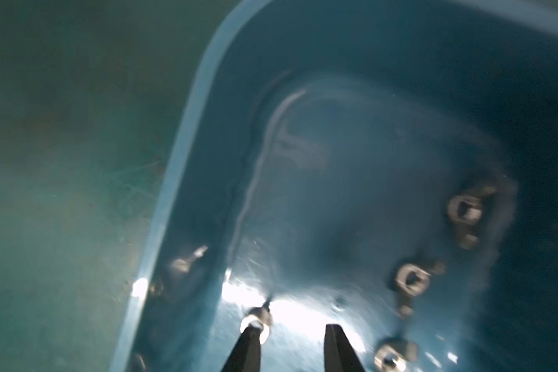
| forward gap from the jaw tips along the approach axis to the storage box near x=183, y=130 | 1.0 inches |
| the storage box near x=183, y=130 offset left or right of the gripper | 1.2 inches to the left |
| Image-frame vertical shift to point the jaws at the storage box near x=183, y=130 | up |
